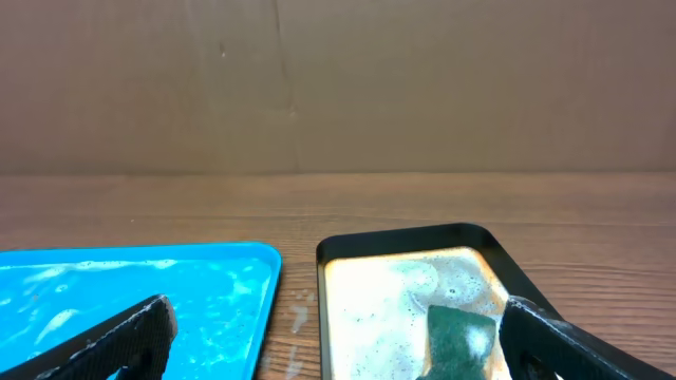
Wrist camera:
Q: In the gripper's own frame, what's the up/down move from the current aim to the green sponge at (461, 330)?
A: Down by 141 mm
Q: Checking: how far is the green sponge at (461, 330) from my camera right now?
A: 267 mm
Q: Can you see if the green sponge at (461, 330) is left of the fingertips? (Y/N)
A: N
